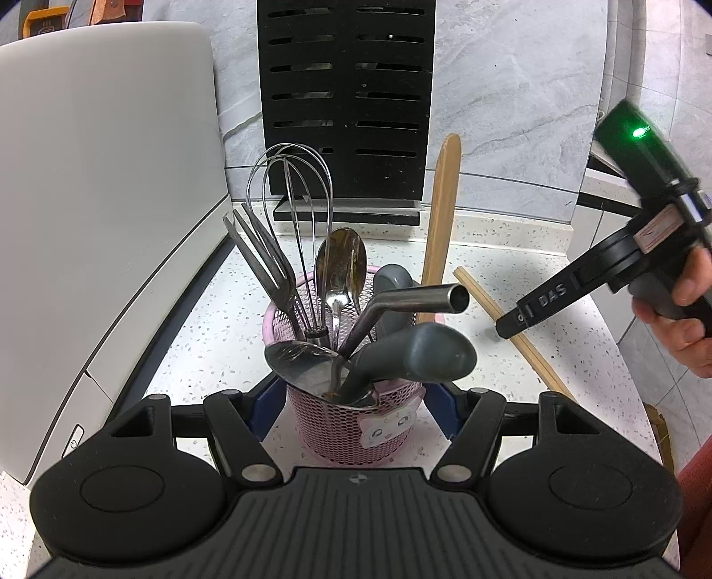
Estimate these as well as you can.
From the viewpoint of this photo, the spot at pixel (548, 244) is 0.373 m away.
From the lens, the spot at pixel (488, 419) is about 0.080 m away.
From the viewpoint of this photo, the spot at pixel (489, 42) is 0.245 m away.
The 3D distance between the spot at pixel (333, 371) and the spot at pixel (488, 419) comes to 0.055 m.
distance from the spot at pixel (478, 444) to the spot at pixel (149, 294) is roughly 0.262 m
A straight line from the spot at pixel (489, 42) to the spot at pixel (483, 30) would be 0.016 m long.
